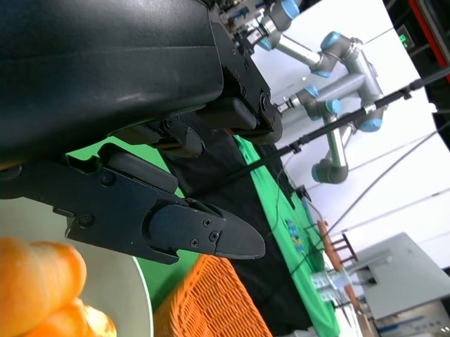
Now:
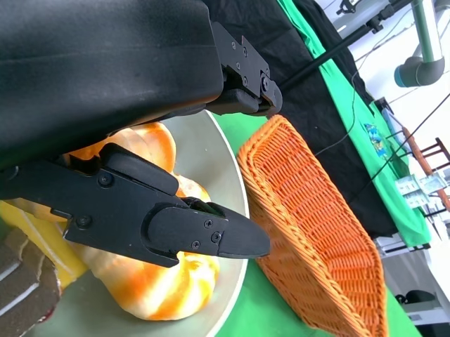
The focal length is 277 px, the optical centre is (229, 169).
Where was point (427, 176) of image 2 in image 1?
[336, 272]
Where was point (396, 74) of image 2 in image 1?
[313, 171]
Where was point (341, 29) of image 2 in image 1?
hidden
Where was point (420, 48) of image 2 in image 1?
[330, 153]
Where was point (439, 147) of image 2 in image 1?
[345, 243]
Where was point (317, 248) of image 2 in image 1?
out of view
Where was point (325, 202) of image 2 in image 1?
[247, 324]
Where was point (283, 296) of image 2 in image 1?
out of view
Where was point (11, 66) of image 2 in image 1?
on the gripper
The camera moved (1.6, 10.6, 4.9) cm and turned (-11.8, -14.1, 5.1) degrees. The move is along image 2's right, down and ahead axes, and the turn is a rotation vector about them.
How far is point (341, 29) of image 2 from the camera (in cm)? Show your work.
Same point in image 1: hidden, so can't triangulate
Depth by eye ≈ 139.4 cm
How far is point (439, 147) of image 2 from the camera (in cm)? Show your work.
Same point in image 1: (345, 243)
Lens distortion: small
Without the rotation = (345, 243) rotated by (11.8, 14.1, -5.1) degrees = (435, 176)
Parallax in y = 176 - 147 = 29 px
Pixels from centre = 176 - 169 = 7 px
Depth = (focal length · move down - pixels from centre · move ahead) / parallax = (277 · 10.6 - 7 · 4.9) / 29 = (2936.2 - 34.3) / 29 = 2901.9 / 29 = 100.1 cm
